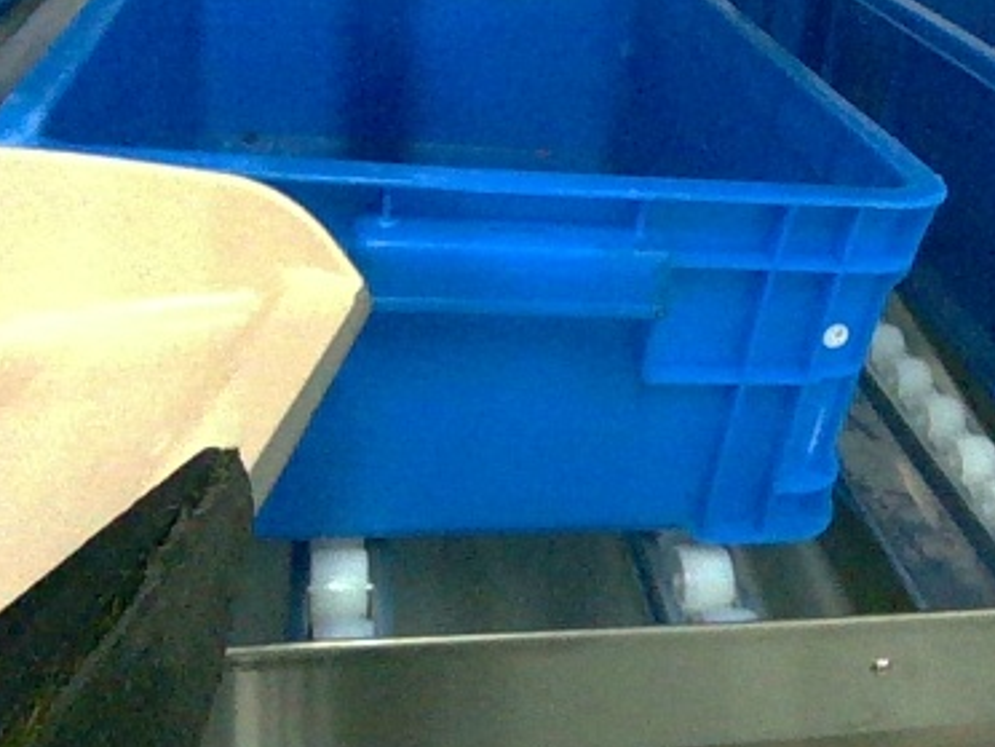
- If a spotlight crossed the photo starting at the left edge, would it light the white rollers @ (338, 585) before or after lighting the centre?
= before
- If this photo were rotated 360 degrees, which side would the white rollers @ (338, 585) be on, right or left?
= left
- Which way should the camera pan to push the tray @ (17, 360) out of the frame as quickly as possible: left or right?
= right
